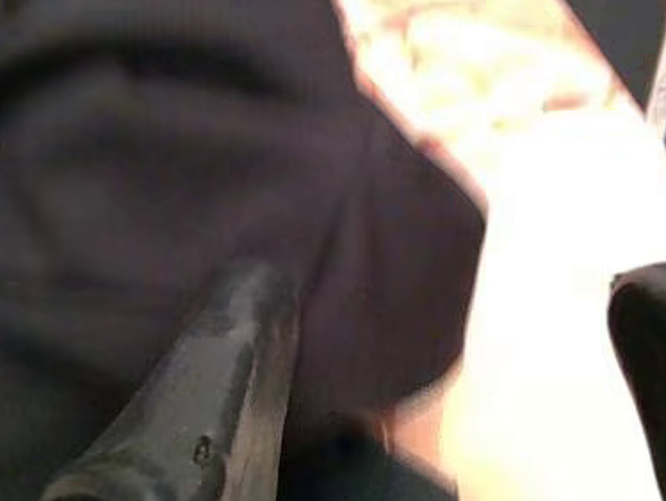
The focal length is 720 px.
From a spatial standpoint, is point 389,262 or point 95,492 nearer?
point 95,492

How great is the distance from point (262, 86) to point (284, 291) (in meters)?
0.060

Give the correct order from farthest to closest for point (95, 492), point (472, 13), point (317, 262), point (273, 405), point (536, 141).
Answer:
1. point (472, 13)
2. point (536, 141)
3. point (317, 262)
4. point (273, 405)
5. point (95, 492)

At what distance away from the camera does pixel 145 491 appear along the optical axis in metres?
0.057

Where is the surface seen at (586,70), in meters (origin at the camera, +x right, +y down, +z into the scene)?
(0.131, -0.093, 0.365)

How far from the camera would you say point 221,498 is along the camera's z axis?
2.41 inches

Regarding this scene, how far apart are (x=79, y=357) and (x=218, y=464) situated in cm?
7.3

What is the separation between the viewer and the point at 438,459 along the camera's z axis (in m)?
0.170

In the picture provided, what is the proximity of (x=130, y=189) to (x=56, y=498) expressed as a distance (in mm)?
83

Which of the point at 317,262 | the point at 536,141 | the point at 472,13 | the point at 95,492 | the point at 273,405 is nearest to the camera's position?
the point at 95,492

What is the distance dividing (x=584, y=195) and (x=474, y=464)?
135mm

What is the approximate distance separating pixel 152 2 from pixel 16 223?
0.166 ft

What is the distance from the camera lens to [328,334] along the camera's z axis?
12.4cm

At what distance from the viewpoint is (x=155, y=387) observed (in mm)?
69

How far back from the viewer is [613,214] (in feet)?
0.833

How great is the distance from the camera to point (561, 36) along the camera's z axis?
0.410 meters

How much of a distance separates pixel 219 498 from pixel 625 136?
0.933 ft

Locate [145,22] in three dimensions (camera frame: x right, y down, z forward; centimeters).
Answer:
(-3.7, -4.5, 14.0)

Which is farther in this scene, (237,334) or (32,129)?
(32,129)

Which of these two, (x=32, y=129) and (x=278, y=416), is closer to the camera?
(x=278, y=416)

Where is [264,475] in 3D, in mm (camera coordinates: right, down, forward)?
(-7, 24, 77)

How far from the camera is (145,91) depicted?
0.452 ft

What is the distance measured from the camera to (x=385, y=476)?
150 mm
